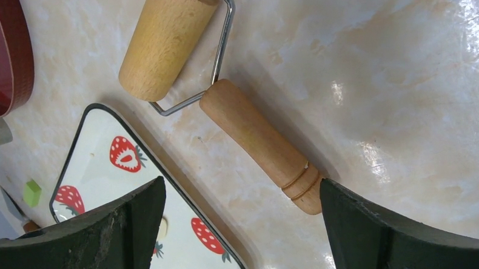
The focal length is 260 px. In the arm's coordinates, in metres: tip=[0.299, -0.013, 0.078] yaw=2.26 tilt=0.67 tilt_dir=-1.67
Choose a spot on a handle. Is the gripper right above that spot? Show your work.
Handle: pixel (225, 104)
Spot straight below the gripper: (270, 158)
Error right in the image ≈ -0.033 m
Error up in the image ≈ 0.034 m
Image right, in the arm's axes = (cos(yaw), sin(yaw)) = (cos(2.26), sin(2.26)) = (-0.636, 0.772)
Image up, in the arm's axes = (-sin(yaw), cos(yaw)) = (-0.772, -0.636)
Move = error right × image right + error up × image up = -0.033 × (-0.636, 0.772) + 0.034 × (-0.772, -0.636) = (-0.005, -0.047) m
Target = tip + move = (0.299, -0.013) + (-0.005, -0.047) = (0.294, -0.060) m
Length of the move = √((-0.005)² + (-0.047)²) = 0.047 m
Lined up (within 0.02 m)? 0.047 ≥ 0.02, so no
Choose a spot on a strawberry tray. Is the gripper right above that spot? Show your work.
Strawberry tray: pixel (111, 165)
Spot straight below the gripper: (270, 158)
Error right in the image ≈ -0.230 m
Error up in the image ≈ -0.076 m
Image right, in the arm's axes = (cos(yaw), sin(yaw)) = (cos(2.26), sin(2.26)) = (-0.636, 0.772)
Image up, in the arm's axes = (-sin(yaw), cos(yaw)) = (-0.772, -0.636)
Move = error right × image right + error up × image up = -0.230 × (-0.636, 0.772) + (-0.076) × (-0.772, -0.636) = (0.205, -0.129) m
Target = tip + move = (0.299, -0.013) + (0.205, -0.129) = (0.504, -0.142) m
Length of the move = √(0.205² + (-0.129)²) = 0.242 m
Lined up (within 0.02 m)? 0.242 ≥ 0.02, so no
